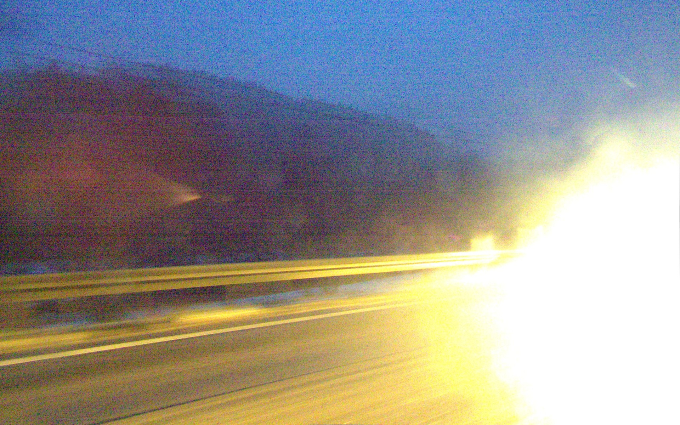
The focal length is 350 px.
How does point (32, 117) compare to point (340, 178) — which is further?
point (340, 178)

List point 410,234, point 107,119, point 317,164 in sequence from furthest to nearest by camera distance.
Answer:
point 410,234, point 317,164, point 107,119

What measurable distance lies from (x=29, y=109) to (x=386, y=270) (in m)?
27.2

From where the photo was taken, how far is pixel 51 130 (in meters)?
22.7

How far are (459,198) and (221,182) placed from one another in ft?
141

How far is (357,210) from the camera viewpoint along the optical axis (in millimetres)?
48347

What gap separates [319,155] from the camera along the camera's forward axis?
36.7 meters

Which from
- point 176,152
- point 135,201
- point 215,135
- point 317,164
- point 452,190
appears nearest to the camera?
point 176,152

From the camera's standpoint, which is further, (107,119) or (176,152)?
(107,119)

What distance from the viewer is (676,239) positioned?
23.6 ft

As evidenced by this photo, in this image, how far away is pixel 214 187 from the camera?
33527mm

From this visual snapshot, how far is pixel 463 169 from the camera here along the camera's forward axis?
63.0 m

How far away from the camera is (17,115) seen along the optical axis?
22250mm

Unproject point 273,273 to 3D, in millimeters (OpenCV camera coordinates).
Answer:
(-1094, 902, 5547)

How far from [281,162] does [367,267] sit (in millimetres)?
32127

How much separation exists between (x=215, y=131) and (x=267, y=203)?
10.5 meters

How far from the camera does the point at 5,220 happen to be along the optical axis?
4500 cm

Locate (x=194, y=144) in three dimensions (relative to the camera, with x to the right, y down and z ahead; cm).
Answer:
(-1121, -512, 2632)

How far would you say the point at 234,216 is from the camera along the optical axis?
38.9 metres

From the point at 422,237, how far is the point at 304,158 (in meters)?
24.2

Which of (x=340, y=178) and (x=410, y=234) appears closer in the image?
(x=340, y=178)

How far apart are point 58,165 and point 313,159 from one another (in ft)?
75.1

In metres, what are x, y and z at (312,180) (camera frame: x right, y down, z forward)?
(-3.25, -3.60, 37.42)
